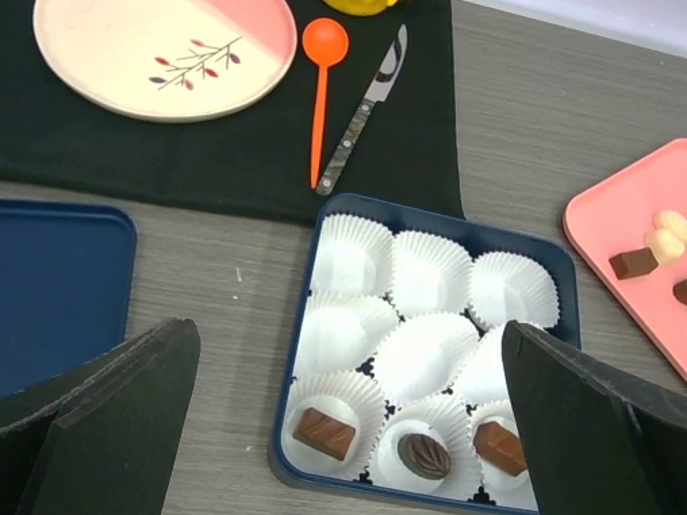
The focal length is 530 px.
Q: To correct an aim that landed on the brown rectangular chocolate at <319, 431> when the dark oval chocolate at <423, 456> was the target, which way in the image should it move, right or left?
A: right
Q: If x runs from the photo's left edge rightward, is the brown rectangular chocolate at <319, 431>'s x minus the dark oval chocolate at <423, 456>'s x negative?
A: yes
